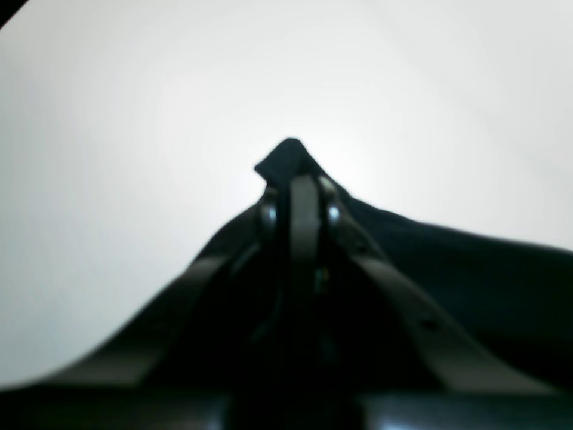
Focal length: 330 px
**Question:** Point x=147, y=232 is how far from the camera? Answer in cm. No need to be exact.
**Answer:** Maybe 21 cm.

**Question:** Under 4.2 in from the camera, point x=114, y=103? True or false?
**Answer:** False.

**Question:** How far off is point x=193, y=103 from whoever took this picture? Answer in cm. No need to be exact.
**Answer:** It's about 26 cm away.

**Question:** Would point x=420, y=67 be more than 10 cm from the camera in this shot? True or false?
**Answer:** True.

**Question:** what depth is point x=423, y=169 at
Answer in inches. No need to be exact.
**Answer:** The depth is 10 in.

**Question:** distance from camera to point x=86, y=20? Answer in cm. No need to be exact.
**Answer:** I'd estimate 29 cm.

